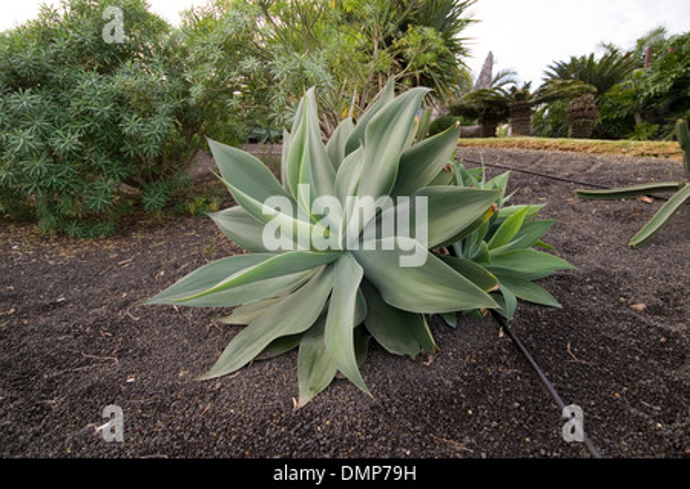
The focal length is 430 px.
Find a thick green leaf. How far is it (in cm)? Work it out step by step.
Location: (270, 270)
Edge pixels: (178, 299), (338, 253)
Size in pixels = √((338 - 178)² + (299 - 253)²) = 166 px
True size ≈ 41.7 cm
Depth = focal length · true size / size in pixels = 430 · 41.7 / 166 = 108.0 cm
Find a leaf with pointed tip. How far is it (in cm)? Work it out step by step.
Location: (223, 273)
Edge pixels: (146, 302), (312, 272)
Size in pixels = √((312 - 146)² + (302 - 272)²) = 169 px
True size ≈ 47.6 cm
Depth = focal length · true size / size in pixels = 430 · 47.6 / 169 = 121.1 cm
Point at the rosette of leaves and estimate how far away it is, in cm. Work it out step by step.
Location: (339, 273)
Edge pixels: (201, 377), (456, 135)
Size in pixels = √((456 - 201)² + (377 - 135)²) = 352 px
True size ≈ 97.7 cm
Depth = focal length · true size / size in pixels = 430 · 97.7 / 352 = 119.3 cm
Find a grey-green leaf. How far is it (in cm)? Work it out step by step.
Location: (275, 324)
Edge pixels: (201, 379), (331, 281)
Size in pixels = √((331 - 201)² + (379 - 281)²) = 163 px
True size ≈ 45.9 cm
Depth = focal length · true size / size in pixels = 430 · 45.9 / 163 = 121.1 cm
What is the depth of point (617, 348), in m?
1.26
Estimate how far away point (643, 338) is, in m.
1.30
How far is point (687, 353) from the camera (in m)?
1.23
